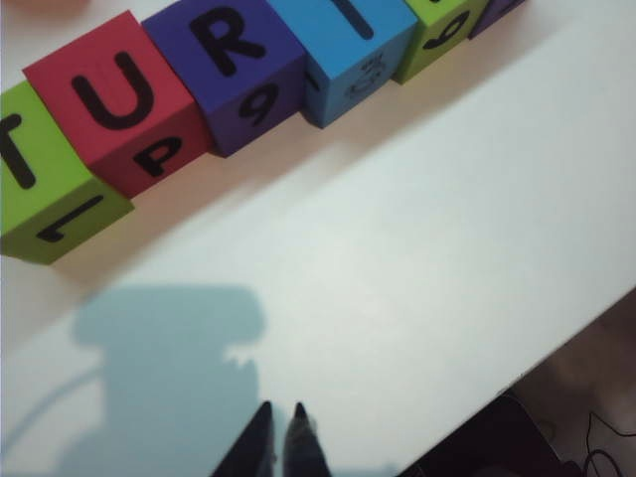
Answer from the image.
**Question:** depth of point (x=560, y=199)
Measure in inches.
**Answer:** 9.7

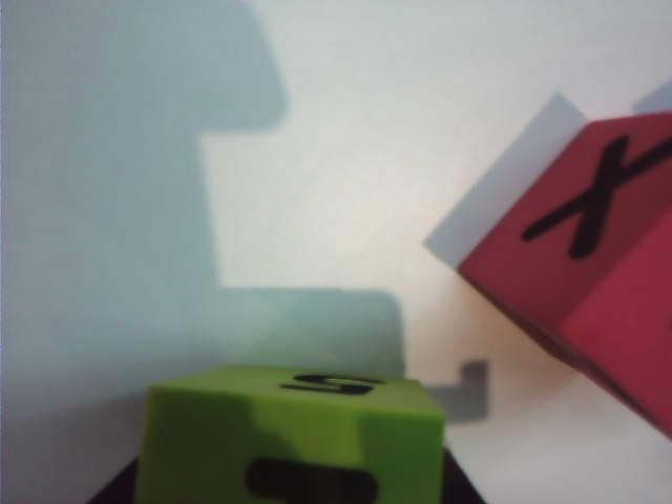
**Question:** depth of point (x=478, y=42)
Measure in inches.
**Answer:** 4.6

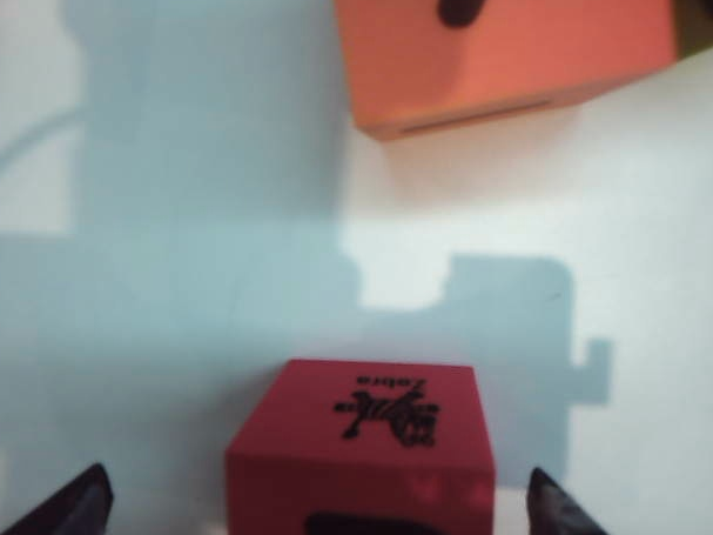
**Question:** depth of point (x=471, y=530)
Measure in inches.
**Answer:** 3.8

